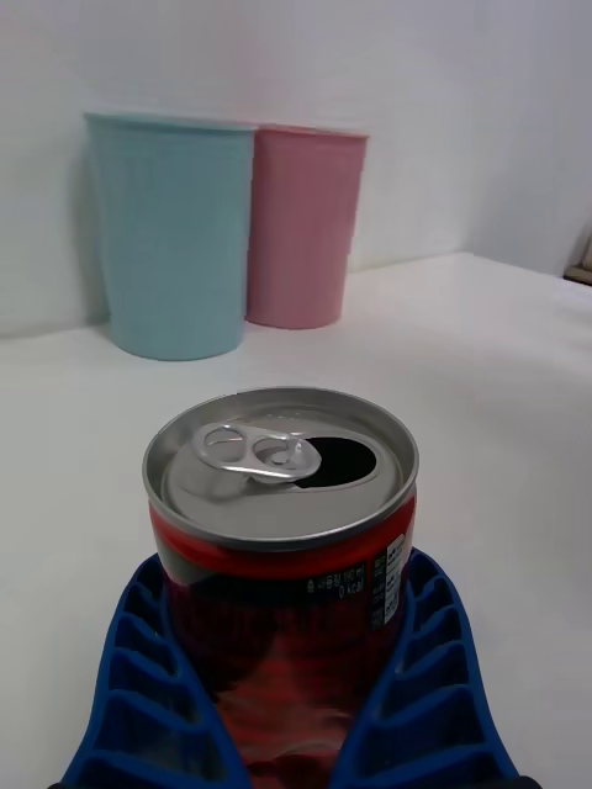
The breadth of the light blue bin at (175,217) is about 144 mm.
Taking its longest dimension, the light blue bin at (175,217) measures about 225 mm.
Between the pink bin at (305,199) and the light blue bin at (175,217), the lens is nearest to the light blue bin.
